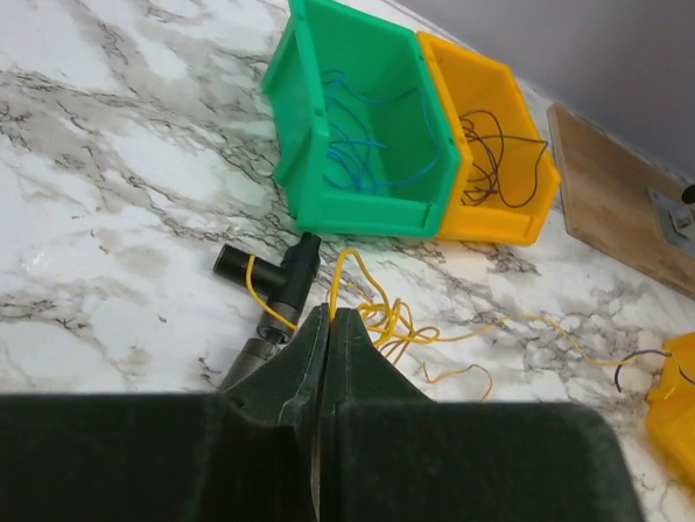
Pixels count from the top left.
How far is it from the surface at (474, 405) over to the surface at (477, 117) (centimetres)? around 48.8 centimetres
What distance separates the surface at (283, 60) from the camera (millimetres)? around 351 millimetres
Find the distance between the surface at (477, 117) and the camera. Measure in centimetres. around 47.6 centimetres
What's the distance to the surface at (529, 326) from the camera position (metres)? around 0.414 metres
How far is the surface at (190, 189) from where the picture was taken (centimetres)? around 31.7 centimetres
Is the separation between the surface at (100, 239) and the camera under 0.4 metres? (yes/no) yes
